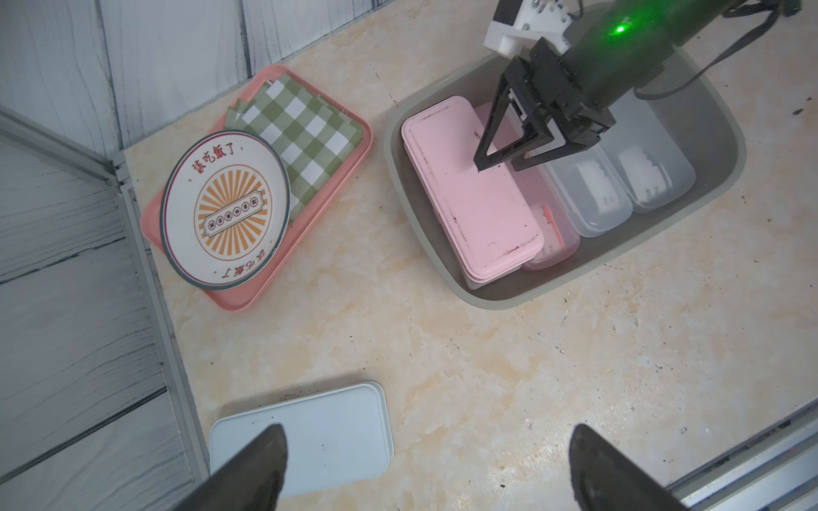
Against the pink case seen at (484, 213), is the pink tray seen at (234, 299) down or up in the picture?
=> down
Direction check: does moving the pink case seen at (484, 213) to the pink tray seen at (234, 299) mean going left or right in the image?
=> left
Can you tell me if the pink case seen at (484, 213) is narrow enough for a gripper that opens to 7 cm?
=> Nope.
